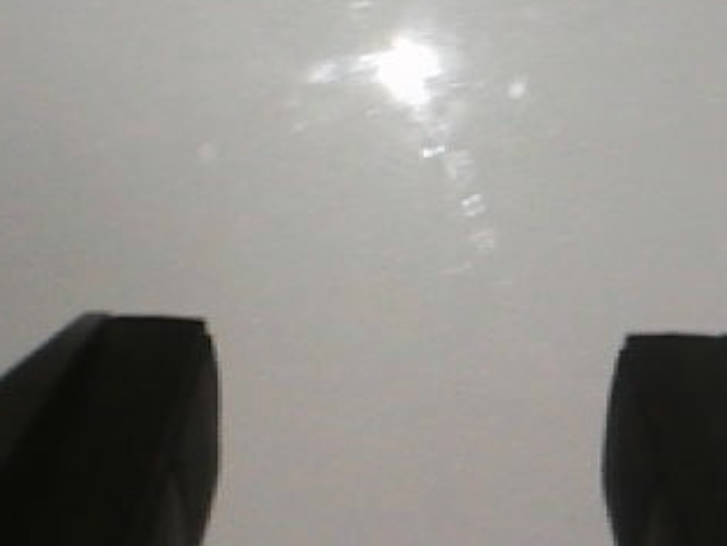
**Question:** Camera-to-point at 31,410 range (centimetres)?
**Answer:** Around 9.7 centimeters.

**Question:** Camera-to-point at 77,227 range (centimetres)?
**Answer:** Around 48.8 centimeters.

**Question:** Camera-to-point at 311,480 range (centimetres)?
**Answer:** Around 44.5 centimeters.

